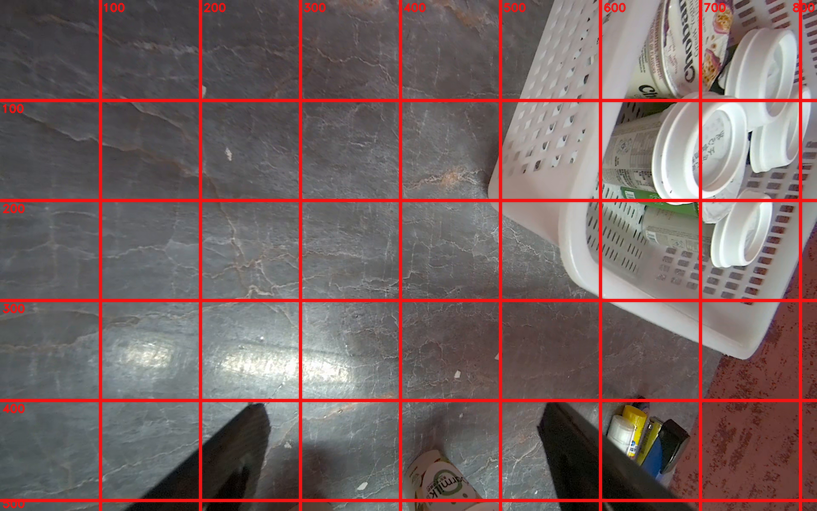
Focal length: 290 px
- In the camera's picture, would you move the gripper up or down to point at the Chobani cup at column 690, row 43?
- up
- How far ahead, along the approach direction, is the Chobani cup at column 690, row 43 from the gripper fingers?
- about 18.7 cm
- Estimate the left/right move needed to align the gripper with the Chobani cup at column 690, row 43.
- 20.7 cm to the right
